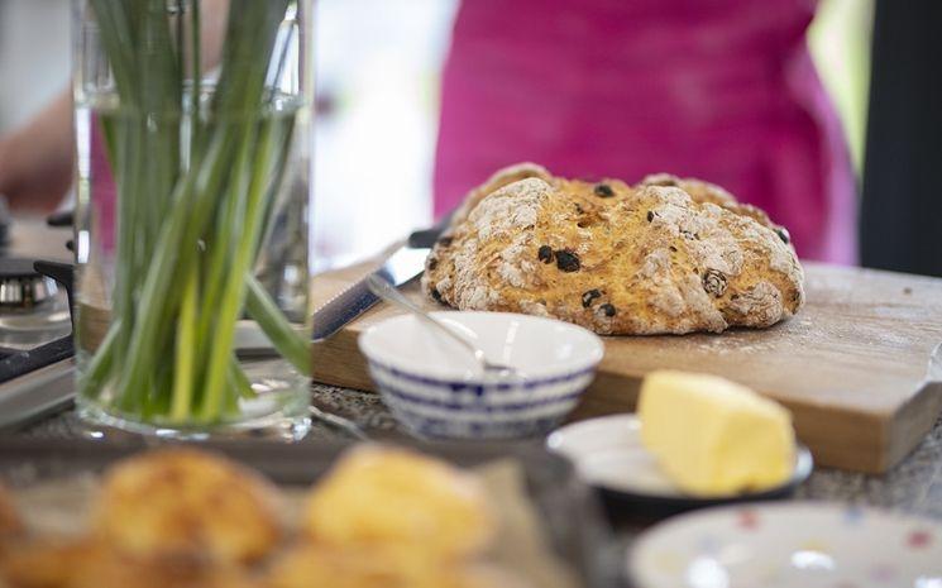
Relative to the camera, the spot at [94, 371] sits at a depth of 99.5 cm.
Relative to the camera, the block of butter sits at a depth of 90.0 cm.
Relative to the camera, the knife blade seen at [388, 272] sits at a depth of 122.2 cm.
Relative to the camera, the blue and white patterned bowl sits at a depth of 96.5 cm.
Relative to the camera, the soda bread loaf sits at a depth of 114.7 cm.
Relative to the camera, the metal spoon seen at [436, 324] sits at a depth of 105.0 cm.
